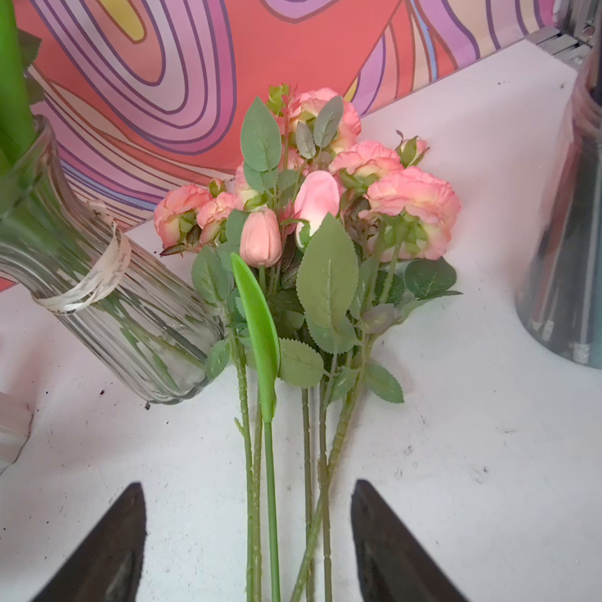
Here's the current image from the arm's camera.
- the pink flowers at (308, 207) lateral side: right
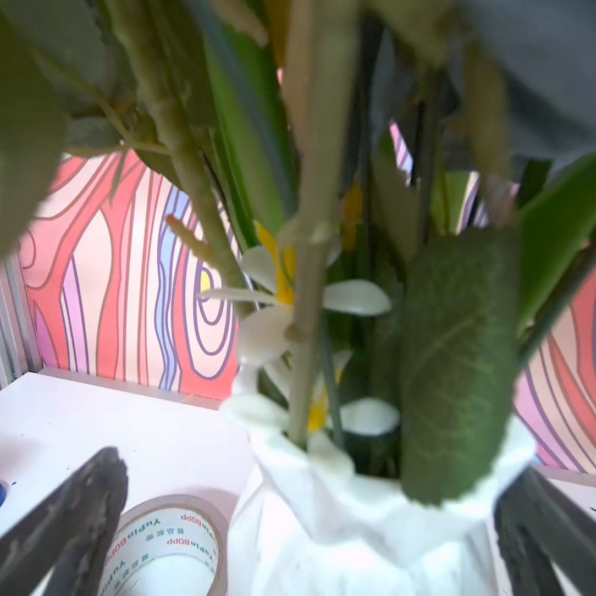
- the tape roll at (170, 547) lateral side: left
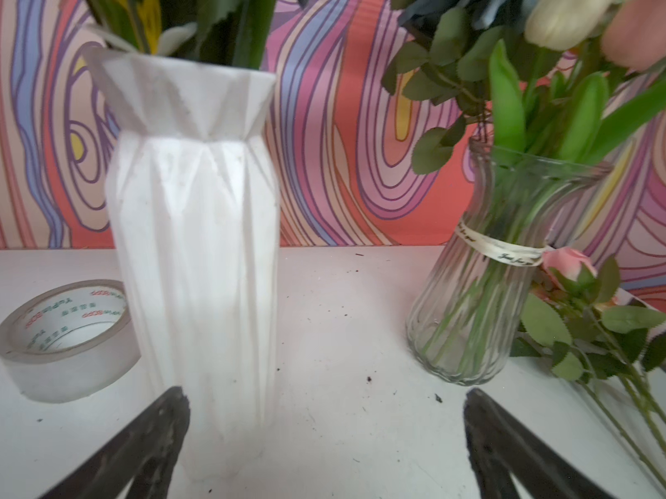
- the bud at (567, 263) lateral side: right
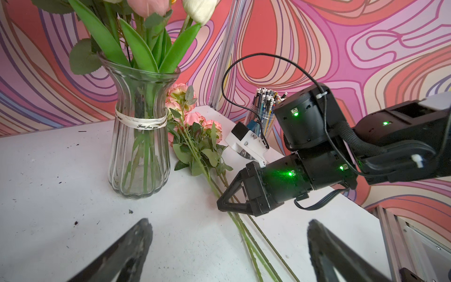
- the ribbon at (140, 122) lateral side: left
